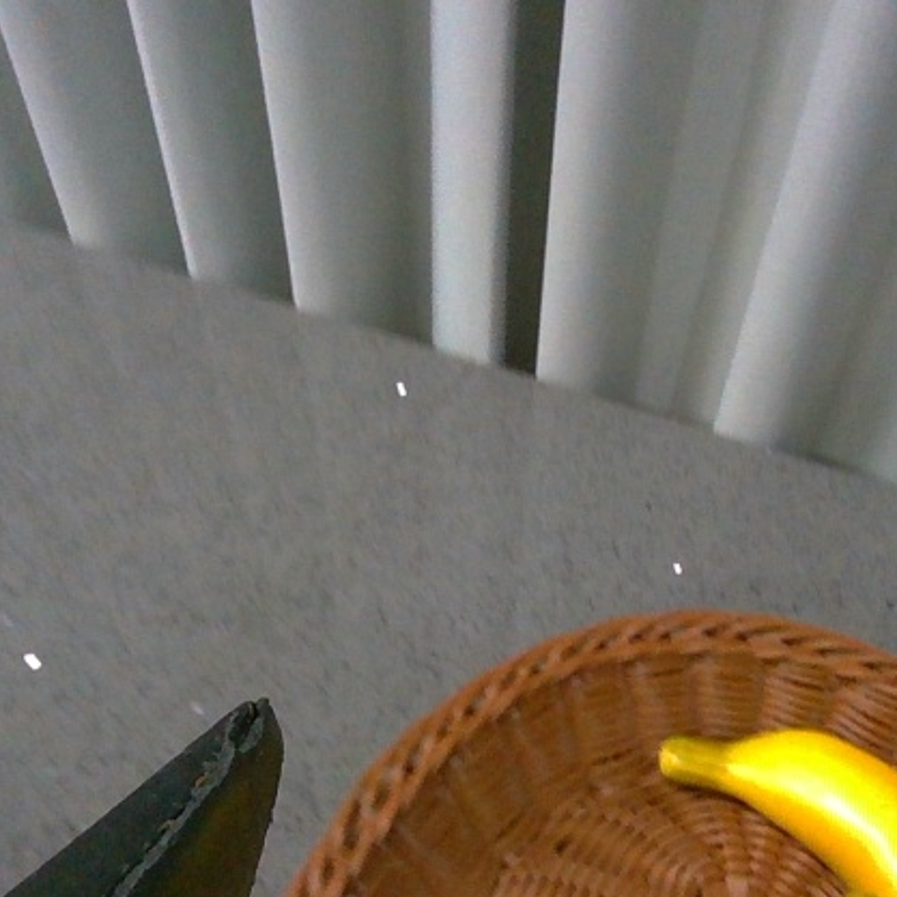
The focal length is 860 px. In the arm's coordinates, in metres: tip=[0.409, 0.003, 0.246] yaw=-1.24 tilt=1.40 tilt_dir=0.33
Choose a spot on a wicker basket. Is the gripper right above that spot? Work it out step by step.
Wicker basket: pixel (519, 801)
Going straight down, the gripper lands: below the picture
Error right in the picture: about -0.005 m
Error up in the picture: about 0.105 m
Picture right, in the arm's axes = (cos(yaw), sin(yaw)) = (cos(-1.24), sin(-1.24)) = (0.325, -0.946)
Picture up, in the arm's axes = (-sin(yaw), cos(yaw)) = (0.946, 0.325)
Move = error right * picture right + error up * picture up = -0.005 * (0.325, -0.946) + 0.105 * (0.946, 0.325) = (0.098, 0.039) m
New position = tip + move = (0.409, 0.003) + (0.098, 0.039) = (0.507, 0.042) m
Length of the move = sqrt(0.098^2 + 0.039^2) = 0.105 m
Lined up (within 0.02 m)? 0.105 >= 0.02, so no
